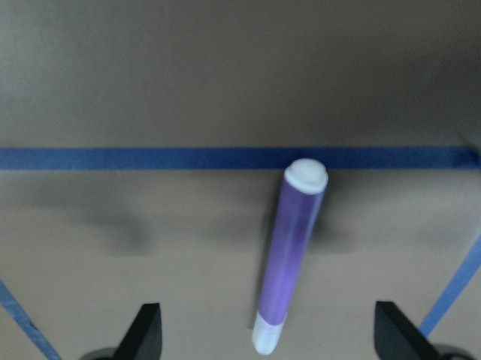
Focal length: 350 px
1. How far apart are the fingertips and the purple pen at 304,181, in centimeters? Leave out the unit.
7.0
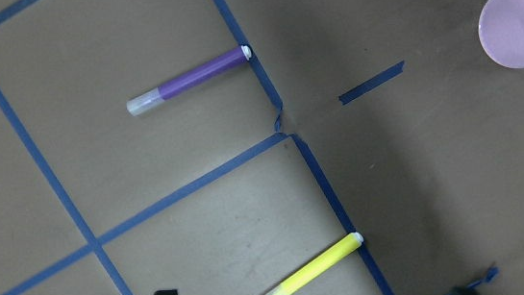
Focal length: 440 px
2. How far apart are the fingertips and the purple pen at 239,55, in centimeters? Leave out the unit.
31.1
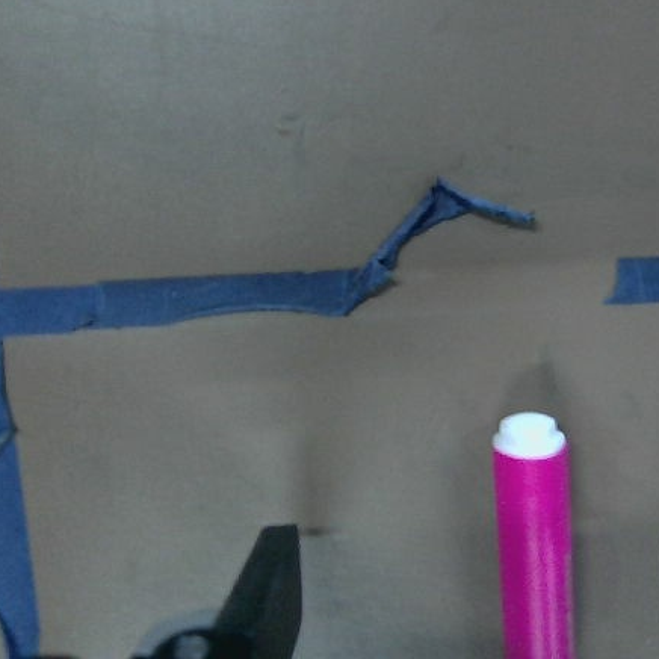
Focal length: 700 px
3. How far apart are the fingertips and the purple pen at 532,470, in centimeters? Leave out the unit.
2.9
